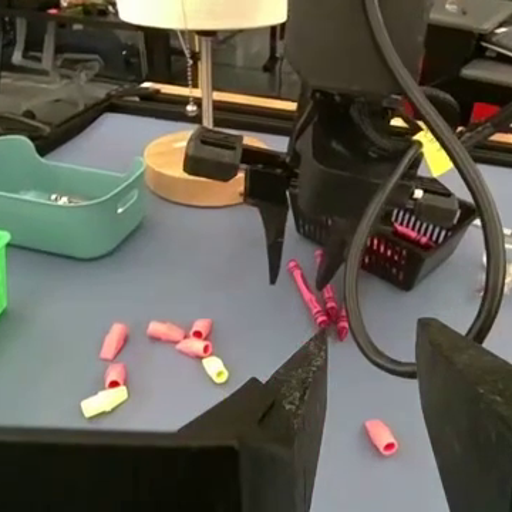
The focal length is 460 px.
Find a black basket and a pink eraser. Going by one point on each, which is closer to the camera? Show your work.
Black basket: pixel (397, 260), depth: about 38.0 cm
Pink eraser: pixel (379, 433), depth: about 27.1 cm
Compare the depths: 27.1 < 38.0
Answer: pink eraser
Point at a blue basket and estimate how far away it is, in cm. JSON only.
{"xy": [68, 208], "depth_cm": 34.6}
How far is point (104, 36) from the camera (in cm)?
287.5
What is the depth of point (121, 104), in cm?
66.6
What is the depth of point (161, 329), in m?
0.32
